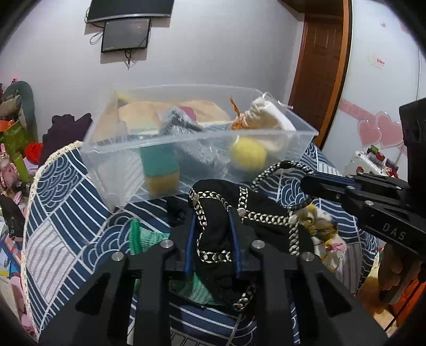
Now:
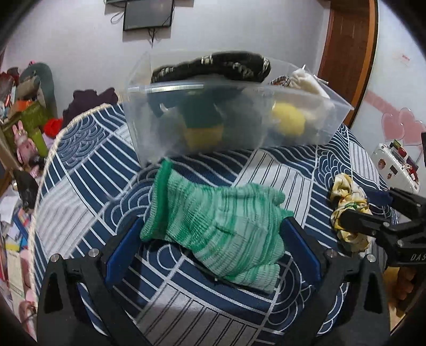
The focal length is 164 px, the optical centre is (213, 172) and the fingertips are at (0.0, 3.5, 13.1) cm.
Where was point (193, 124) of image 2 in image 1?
[150, 174]
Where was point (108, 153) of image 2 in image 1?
[81, 197]
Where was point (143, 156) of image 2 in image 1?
[110, 204]
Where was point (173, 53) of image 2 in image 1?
[141, 91]
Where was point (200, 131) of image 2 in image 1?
[158, 179]
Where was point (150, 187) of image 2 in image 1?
[119, 233]
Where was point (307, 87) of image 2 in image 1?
[267, 117]
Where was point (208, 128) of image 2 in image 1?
[164, 176]
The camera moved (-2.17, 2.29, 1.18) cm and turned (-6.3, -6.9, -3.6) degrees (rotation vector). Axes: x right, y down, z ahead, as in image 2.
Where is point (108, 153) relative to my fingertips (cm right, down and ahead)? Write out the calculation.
Match in image 1: (81, 197)
Lens distortion: too large to triangulate
Depth by eye: about 14.5 cm
Right of the camera: about -11.0 cm
Down from the camera: about -2.0 cm
From the fingertips = (right, down, depth) - fingertips = (-11.0, -2.0, 14.5) - (0.0, 3.5, 13.1) = (-11.0, -5.5, 1.4) cm
Is that point where the fingertips would close? no
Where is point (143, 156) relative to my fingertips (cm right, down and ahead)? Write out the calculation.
Match in image 1: (110, 204)
Lens distortion: too large to triangulate
Depth by eye: about 13.4 cm
Right of the camera: about -6.2 cm
Down from the camera: about -1.3 cm
From the fingertips = (right, down, depth) - fingertips = (-6.2, -1.3, 13.4) - (0.0, 3.5, 13.1) = (-6.2, -4.8, 0.3) cm
Is that point where the fingertips would close? no
